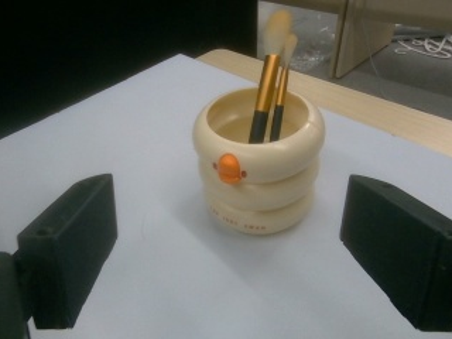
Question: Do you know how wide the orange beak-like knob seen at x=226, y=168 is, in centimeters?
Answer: Roughly 1.7 centimeters.

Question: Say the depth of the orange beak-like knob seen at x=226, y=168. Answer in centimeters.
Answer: Roughly 21.4 centimeters.

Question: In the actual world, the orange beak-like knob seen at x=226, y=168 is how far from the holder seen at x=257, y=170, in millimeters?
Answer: Roughly 21 millimeters.

